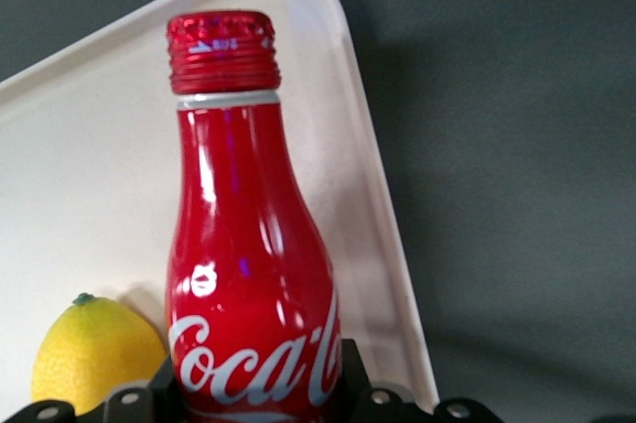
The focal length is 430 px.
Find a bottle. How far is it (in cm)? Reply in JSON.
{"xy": [252, 322], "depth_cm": 9.6}
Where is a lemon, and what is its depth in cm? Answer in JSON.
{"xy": [98, 347], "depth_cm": 17.6}
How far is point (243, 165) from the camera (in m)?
0.096
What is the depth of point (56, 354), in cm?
17.6
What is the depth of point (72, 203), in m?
0.224
